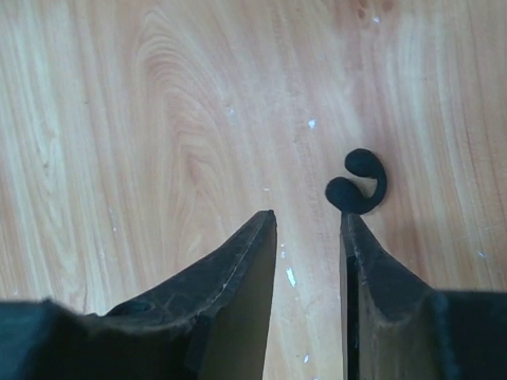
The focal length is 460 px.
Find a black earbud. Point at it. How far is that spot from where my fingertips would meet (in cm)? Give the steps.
Where the fingertips would meet: pixel (302, 224), depth ~ 14.9 cm
Black earbud: pixel (363, 165), depth ~ 18.8 cm
Ahead = object depth - fingertip depth = 18.8 - 14.9 = 3.9 cm
Right of the fingertips ~ 2.4 cm
Down from the fingertips ~ -1.9 cm
Straight-line distance = sqrt(ahead**2 + right**2 + down**2) = sqrt(3.9**2 + 2.4**2 + (-1.9)**2) = 5.0 cm
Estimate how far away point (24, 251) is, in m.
0.257
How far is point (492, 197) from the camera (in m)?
0.179
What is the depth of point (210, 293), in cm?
8.1
